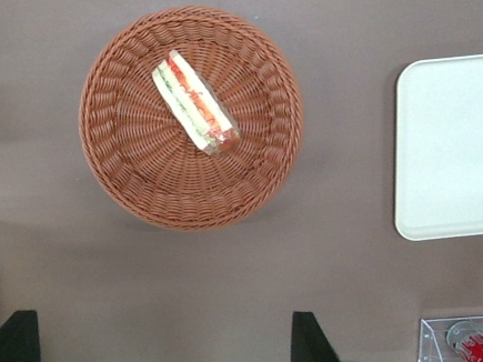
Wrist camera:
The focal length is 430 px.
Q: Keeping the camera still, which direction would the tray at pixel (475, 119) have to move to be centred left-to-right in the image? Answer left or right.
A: Left
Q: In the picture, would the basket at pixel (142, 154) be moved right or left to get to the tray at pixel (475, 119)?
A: Right
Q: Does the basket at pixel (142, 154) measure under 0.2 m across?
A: No
